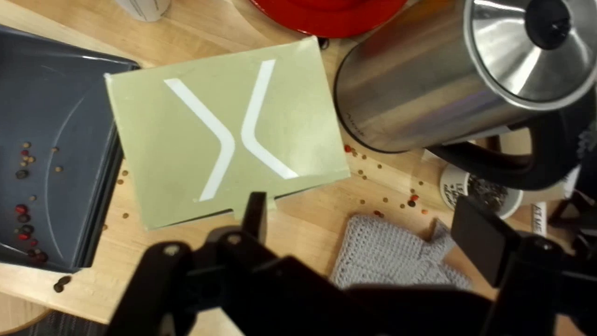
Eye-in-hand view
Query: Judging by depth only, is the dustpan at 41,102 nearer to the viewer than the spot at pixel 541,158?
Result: no
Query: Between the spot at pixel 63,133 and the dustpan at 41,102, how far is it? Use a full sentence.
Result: The straight-line distance between the dustpan at 41,102 and the spot at pixel 63,133 is 4.1 centimeters.
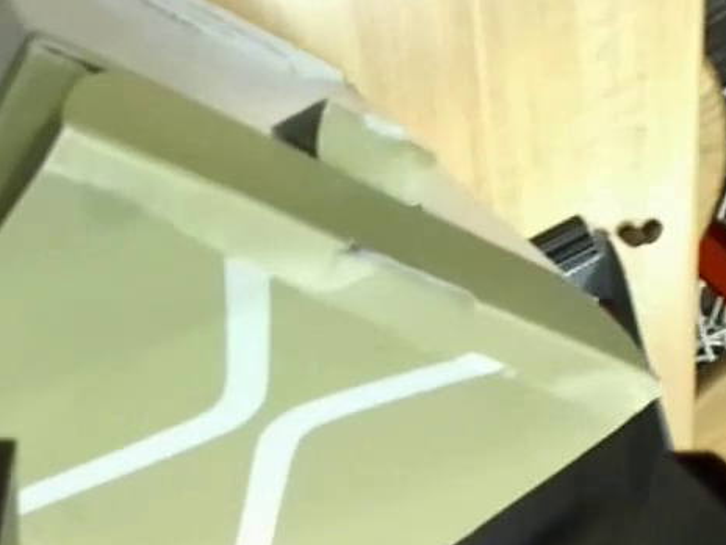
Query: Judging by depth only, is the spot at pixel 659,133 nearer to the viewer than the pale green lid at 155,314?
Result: no
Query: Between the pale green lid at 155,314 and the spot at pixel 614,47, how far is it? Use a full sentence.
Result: The straight-line distance between the spot at pixel 614,47 and the pale green lid at 155,314 is 27.4 centimeters.
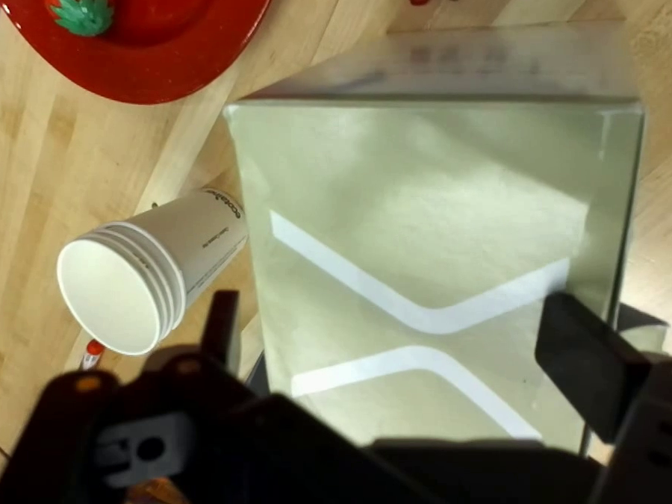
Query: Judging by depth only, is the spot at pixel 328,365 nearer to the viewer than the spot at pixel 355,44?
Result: yes
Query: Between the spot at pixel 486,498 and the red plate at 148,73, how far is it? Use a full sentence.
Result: The straight-line distance between the red plate at 148,73 and the spot at pixel 486,498 is 34.0 centimeters.
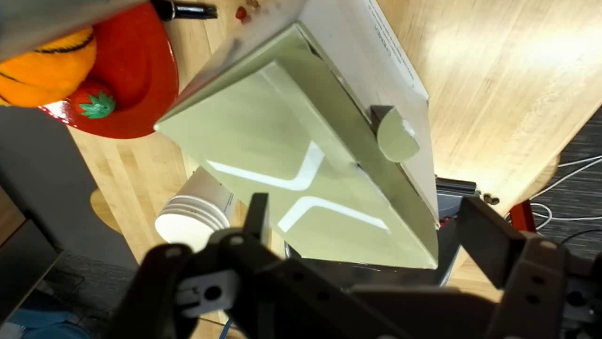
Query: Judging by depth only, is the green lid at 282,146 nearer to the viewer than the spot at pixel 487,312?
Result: no
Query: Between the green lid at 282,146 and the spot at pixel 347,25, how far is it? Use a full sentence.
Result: The straight-line distance between the spot at pixel 347,25 and the green lid at 282,146 is 8.2 centimeters.
